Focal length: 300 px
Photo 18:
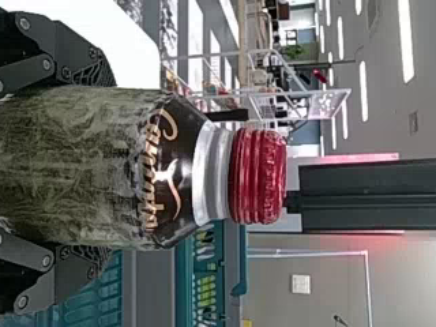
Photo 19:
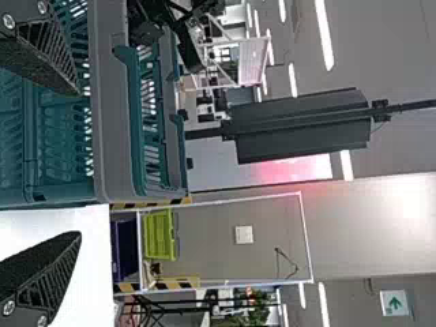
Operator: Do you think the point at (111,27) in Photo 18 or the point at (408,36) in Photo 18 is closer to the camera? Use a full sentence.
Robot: The point at (111,27) in Photo 18 and the point at (408,36) in Photo 18 differ in depth, and the closer of them is the point at (111,27) in Photo 18.
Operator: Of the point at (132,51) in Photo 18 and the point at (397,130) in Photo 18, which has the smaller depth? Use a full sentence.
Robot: Out of the point at (132,51) in Photo 18 and the point at (397,130) in Photo 18, closest to the camera is the point at (132,51) in Photo 18.
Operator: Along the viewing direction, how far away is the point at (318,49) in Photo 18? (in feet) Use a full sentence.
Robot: The camera is separated from the point at (318,49) in Photo 18 by 19.9 feet.
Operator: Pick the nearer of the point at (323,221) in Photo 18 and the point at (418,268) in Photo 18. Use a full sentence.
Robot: In the depth comparison of the point at (323,221) in Photo 18 and the point at (418,268) in Photo 18, the closer one is the point at (323,221) in Photo 18.
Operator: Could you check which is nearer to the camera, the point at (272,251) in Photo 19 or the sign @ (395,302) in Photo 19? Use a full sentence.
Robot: Of the point at (272,251) in Photo 19 and the sign @ (395,302) in Photo 19, the camera is closer to the point at (272,251) in Photo 19.
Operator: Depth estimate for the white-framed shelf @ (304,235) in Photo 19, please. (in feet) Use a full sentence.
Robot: The depth of the white-framed shelf @ (304,235) in Photo 19 is 6.9 feet.
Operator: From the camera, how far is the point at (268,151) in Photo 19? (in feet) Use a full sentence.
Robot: The point at (268,151) in Photo 19 is at a depth of 5.6 feet.
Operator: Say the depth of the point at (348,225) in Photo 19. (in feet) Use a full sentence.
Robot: The depth of the point at (348,225) in Photo 19 is 7.4 feet.
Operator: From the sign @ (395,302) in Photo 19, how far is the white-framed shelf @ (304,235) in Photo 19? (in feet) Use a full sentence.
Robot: From the sign @ (395,302) in Photo 19 to the white-framed shelf @ (304,235) in Photo 19 it is 5.5 feet.
